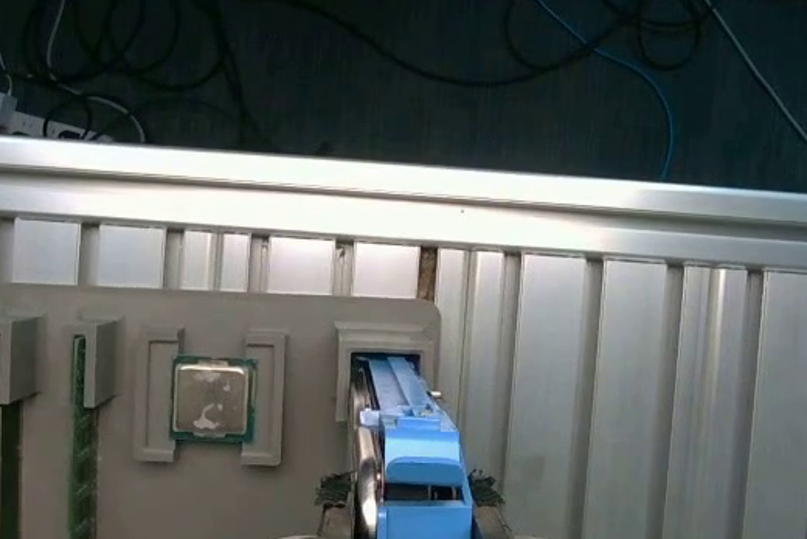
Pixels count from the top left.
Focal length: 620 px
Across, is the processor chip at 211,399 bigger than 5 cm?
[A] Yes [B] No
B

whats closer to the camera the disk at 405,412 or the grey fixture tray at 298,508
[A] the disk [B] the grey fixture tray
A

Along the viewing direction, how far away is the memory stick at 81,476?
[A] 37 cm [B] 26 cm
B

